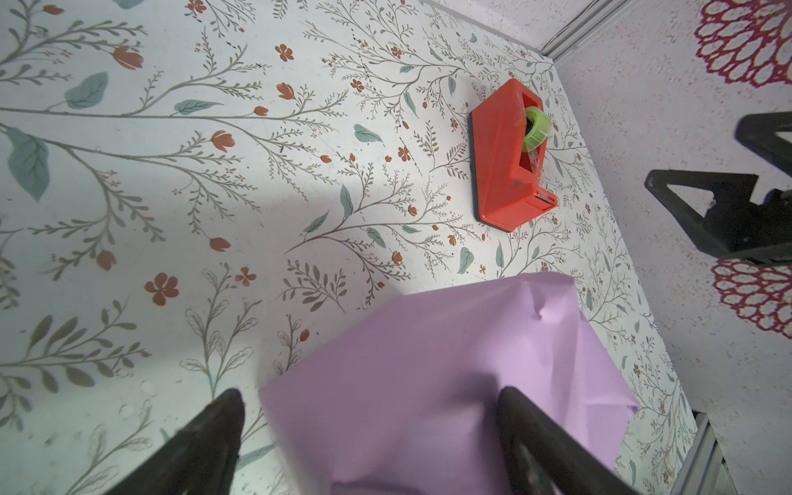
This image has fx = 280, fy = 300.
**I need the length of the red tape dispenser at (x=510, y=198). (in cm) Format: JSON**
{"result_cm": 15.8}

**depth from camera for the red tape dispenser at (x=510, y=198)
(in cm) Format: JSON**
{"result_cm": 29.6}

